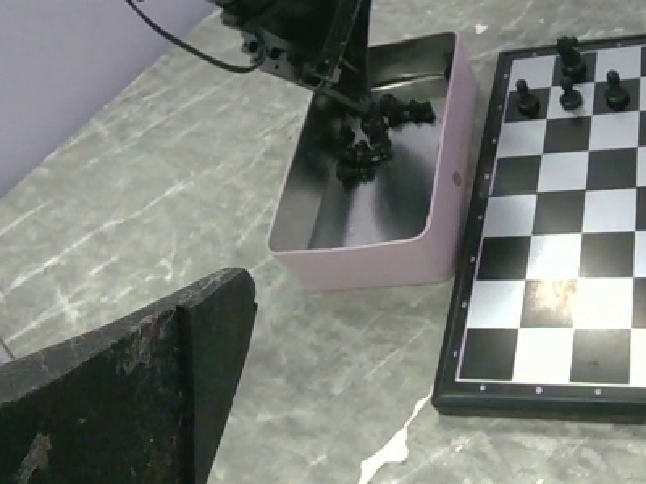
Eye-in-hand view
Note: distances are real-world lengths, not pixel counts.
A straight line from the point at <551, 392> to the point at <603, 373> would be 2.9 centimeters long.
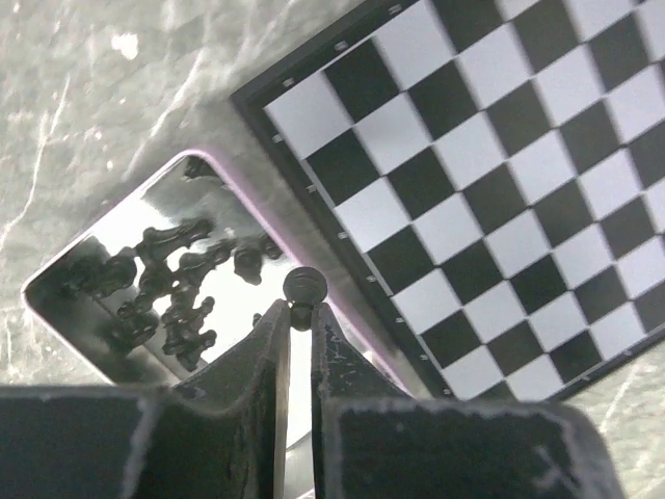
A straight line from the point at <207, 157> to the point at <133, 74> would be 7.5 centimeters long.
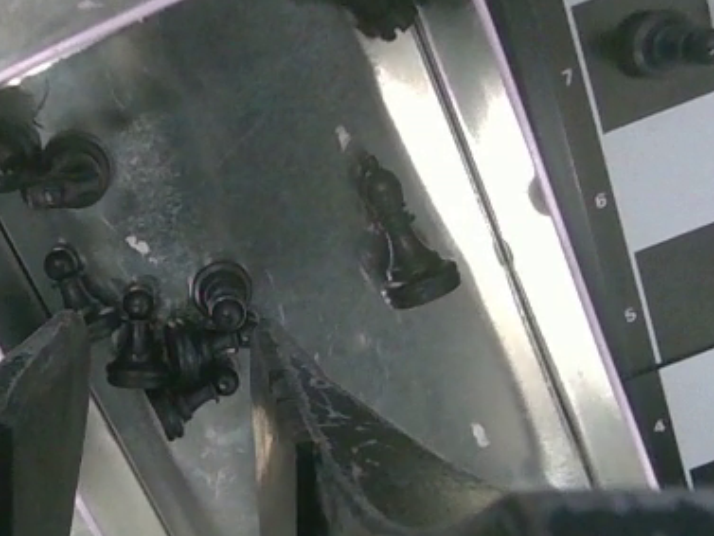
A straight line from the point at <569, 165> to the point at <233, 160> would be 8.1 centimeters long.
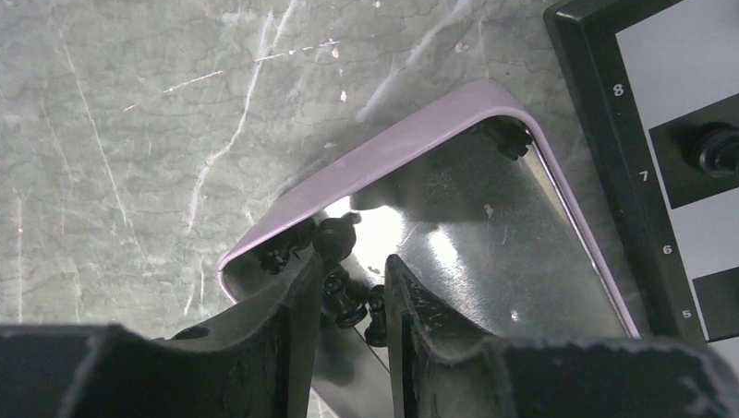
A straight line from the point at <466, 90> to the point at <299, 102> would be 6.5 centimeters long.
